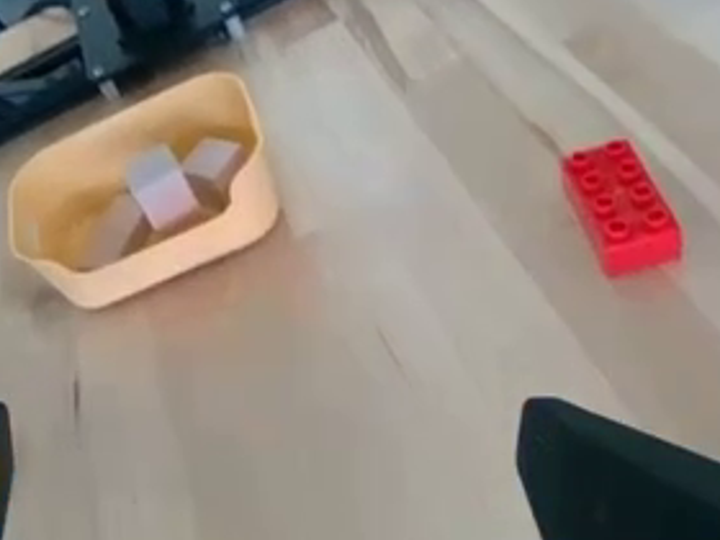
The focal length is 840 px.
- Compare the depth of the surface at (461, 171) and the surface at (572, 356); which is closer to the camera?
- the surface at (572, 356)
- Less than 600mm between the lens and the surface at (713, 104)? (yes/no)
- yes
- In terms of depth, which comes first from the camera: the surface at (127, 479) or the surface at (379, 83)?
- the surface at (127, 479)
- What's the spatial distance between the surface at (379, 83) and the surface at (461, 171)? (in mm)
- 102mm
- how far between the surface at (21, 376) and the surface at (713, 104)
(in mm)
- 394mm
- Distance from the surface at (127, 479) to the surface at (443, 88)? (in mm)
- 294mm
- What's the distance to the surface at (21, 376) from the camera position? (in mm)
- 455mm
